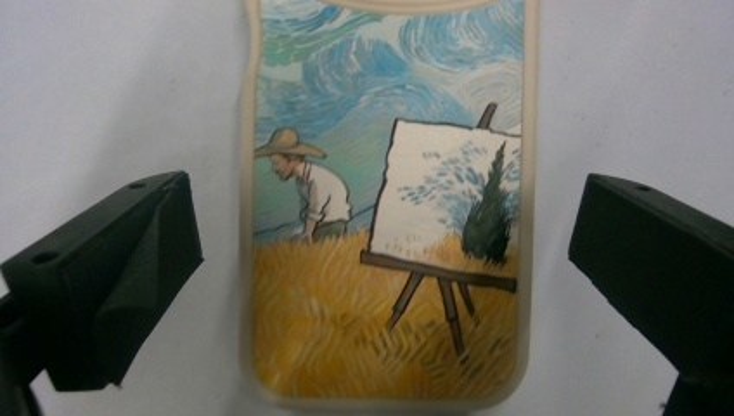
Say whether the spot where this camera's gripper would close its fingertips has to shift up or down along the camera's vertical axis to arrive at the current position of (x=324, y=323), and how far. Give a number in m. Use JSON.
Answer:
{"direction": "down", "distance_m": 0.036}

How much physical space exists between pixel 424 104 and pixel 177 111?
0.242 feet

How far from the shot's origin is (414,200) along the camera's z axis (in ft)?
0.334

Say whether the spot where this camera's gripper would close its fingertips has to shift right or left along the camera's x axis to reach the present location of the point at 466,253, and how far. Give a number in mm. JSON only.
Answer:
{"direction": "right", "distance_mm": 22}

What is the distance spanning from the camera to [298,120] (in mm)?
101

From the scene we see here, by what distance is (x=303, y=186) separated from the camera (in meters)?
0.101

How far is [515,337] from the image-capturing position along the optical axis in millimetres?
103

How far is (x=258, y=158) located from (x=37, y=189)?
0.071 metres

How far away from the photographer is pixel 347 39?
0.102 meters

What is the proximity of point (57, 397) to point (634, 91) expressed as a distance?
7.32 inches

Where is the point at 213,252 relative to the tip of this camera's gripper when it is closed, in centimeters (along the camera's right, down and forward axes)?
(-5.1, 1.8, 0.6)

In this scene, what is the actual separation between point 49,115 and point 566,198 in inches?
6.28

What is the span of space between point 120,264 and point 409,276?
6.6cm

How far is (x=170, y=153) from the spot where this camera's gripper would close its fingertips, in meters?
0.066

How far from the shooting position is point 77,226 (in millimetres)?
61

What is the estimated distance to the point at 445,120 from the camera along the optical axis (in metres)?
0.102

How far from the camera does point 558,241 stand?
0.116 m

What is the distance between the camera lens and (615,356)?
11.7cm

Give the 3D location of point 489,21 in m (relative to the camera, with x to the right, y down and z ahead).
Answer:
(0.034, -0.052, 0.103)

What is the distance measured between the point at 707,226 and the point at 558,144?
0.058 meters

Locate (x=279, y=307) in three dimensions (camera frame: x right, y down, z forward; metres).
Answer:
(-0.024, 0.027, 0.101)

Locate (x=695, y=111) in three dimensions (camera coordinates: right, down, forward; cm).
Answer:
(10.3, -3.0, 11.8)
